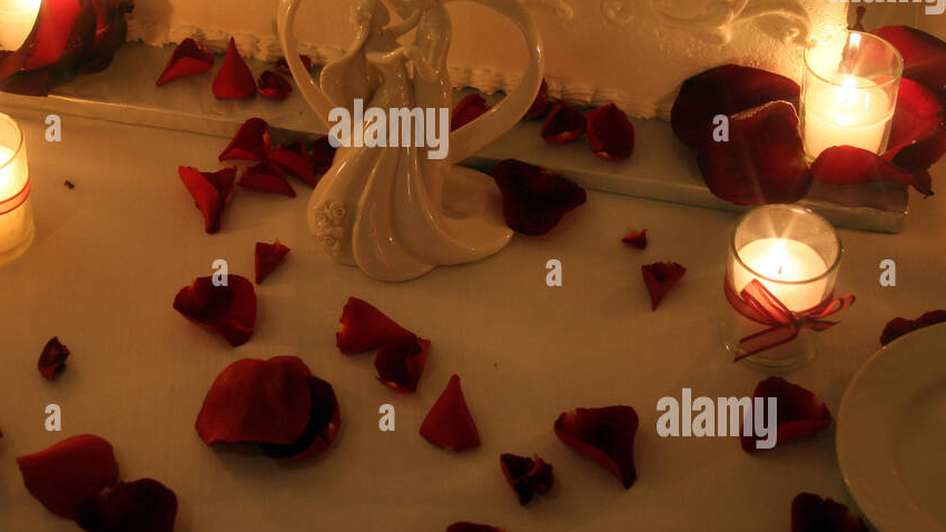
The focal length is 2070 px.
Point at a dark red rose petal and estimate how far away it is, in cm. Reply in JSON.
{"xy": [257, 403], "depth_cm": 91.9}
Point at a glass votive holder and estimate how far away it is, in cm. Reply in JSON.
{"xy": [780, 285], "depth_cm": 92.1}
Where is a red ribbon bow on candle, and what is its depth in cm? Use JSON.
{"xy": [778, 317], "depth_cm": 92.2}
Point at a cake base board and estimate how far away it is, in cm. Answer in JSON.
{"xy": [299, 121], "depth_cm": 107.3}
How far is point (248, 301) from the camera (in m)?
0.974
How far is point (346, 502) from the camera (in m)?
0.907
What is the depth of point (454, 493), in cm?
91.0
